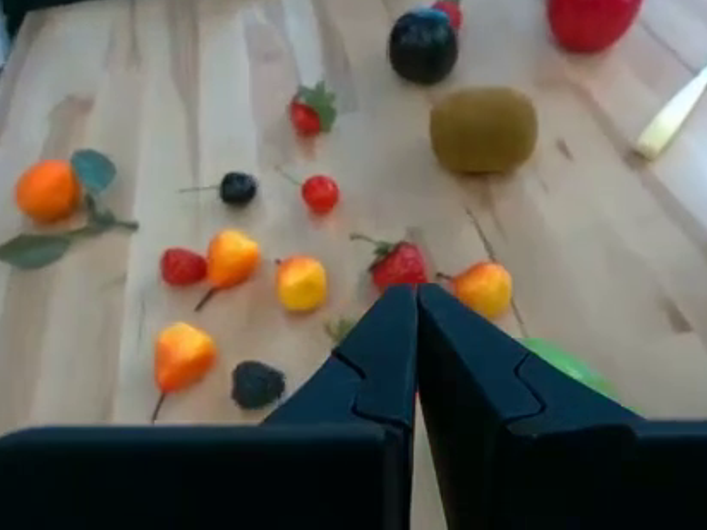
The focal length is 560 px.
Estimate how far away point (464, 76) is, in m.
0.464
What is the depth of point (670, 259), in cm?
32.9
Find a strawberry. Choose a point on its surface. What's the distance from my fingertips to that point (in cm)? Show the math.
Where the fingertips would meet: at (424, 311), depth ≈ 10.9 cm
Strawberry: at (314, 100), depth ≈ 41.0 cm
Forward = object depth - fingertip depth = 41.0 - 10.9 = 30.1 cm
Right of the fingertips ≈ -5.1 cm
Down from the fingertips ≈ -10.4 cm
Distance = √(forward² + right² + down²) = √(30.1² + (-5.1)² + (-10.4)²) = 32.3 cm
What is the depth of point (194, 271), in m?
0.334
